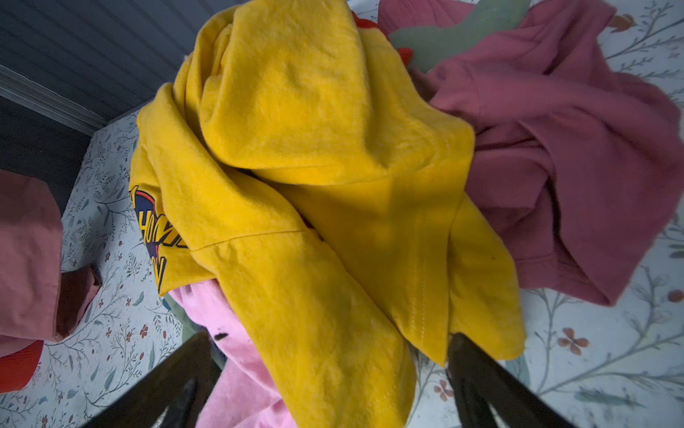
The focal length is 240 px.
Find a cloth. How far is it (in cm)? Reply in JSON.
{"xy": [290, 100], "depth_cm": 14.2}
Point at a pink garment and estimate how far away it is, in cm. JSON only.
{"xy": [575, 184], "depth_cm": 13.3}
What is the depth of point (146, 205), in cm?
21.8
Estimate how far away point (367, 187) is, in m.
0.142
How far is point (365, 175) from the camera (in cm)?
12.3
